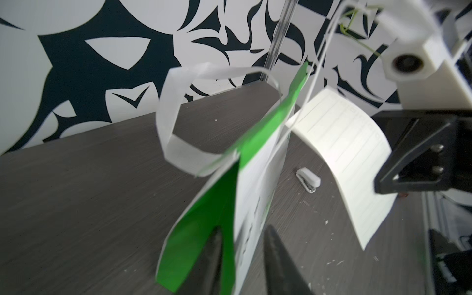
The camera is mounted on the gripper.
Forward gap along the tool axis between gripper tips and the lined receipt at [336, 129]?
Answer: Roughly 6.1 cm.
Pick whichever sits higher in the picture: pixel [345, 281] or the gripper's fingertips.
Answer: In the picture, the gripper's fingertips appear higher than pixel [345, 281].
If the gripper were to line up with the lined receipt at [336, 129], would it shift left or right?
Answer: Right, as far as I can tell.
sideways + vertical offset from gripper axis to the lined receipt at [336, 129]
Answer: Shift 7.8 cm to the right and 3.6 cm up.
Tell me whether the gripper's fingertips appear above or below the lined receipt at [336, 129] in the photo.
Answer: The gripper's fingertips appear below the lined receipt at [336, 129] in the photo.
